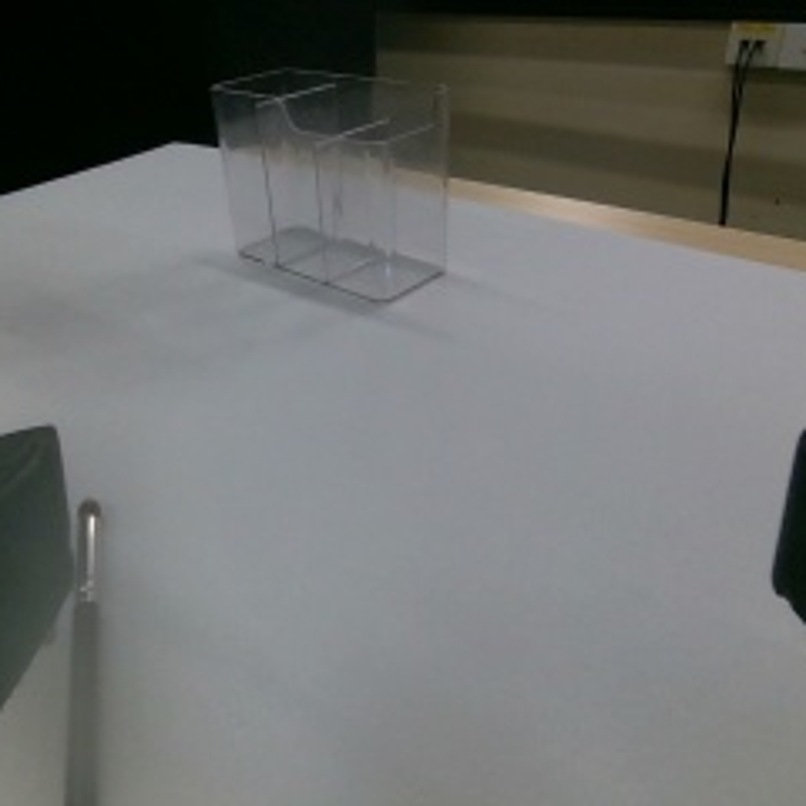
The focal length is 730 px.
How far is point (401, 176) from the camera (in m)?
0.360
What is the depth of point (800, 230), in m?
1.325
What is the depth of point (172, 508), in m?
0.263
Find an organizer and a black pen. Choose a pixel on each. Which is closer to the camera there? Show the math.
Organizer: pixel (334, 142), depth ≈ 35.7 cm
Black pen: pixel (82, 693), depth ≈ 20.0 cm
Compare the depths: 20.0 < 35.7
Answer: black pen
